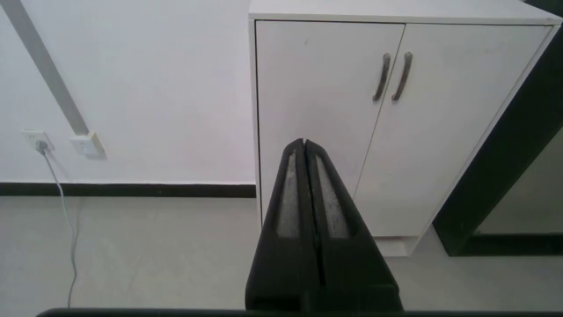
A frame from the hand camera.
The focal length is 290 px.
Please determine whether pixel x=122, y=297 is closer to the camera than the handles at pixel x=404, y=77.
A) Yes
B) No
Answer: B) No
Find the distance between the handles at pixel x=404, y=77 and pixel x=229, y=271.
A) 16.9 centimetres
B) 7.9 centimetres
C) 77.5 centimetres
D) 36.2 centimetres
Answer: C) 77.5 centimetres
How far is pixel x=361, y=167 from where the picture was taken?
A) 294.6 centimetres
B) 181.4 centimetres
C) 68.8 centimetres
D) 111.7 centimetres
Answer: C) 68.8 centimetres
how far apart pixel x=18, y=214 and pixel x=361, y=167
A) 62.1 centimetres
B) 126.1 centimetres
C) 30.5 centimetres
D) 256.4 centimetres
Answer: B) 126.1 centimetres
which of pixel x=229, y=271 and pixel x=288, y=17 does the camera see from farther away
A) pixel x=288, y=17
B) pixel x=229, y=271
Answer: B) pixel x=229, y=271
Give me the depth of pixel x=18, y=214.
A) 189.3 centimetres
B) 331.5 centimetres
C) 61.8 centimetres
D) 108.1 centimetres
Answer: D) 108.1 centimetres
